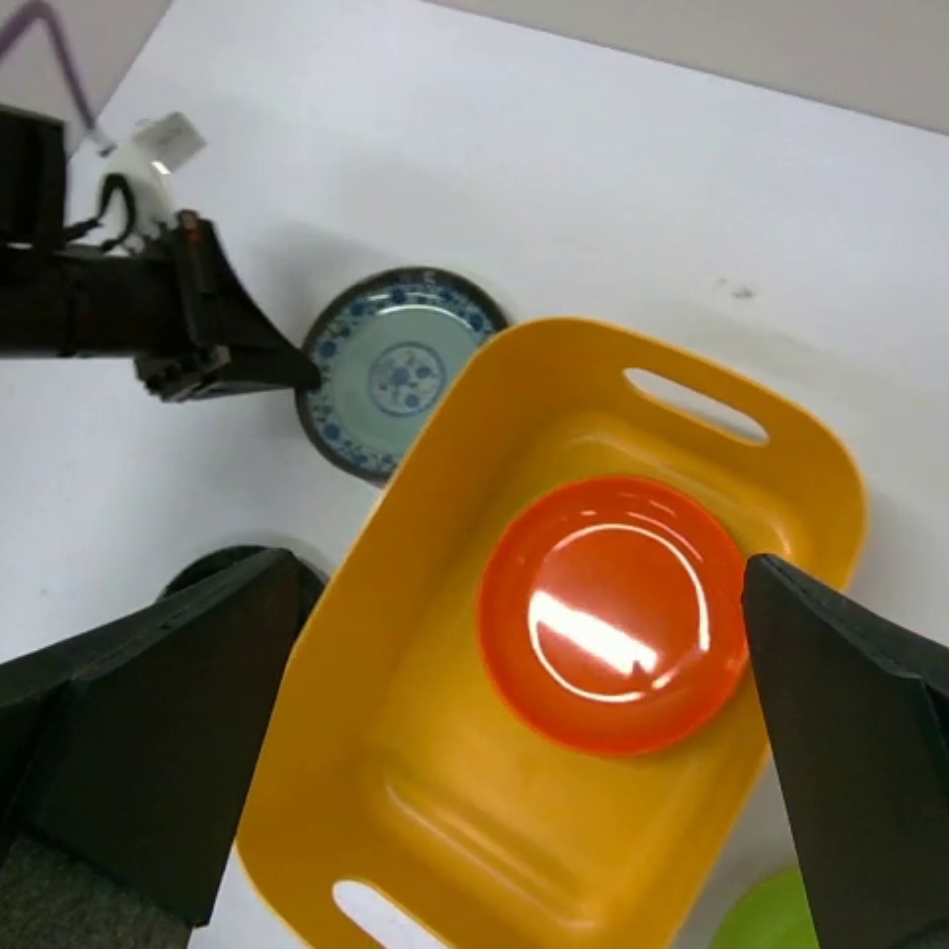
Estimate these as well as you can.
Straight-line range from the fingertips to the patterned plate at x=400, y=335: forty-one centimetres.
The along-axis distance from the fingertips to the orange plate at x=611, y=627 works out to thirteen centimetres.
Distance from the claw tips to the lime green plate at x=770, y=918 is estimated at thirty-four centimetres.
